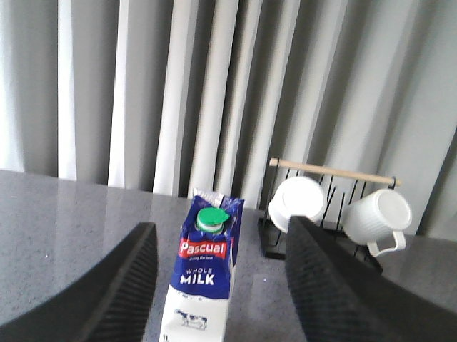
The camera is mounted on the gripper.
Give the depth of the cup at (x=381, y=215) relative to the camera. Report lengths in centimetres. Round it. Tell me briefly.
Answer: Around 59 cm.
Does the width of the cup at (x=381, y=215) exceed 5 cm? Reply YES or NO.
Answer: YES.
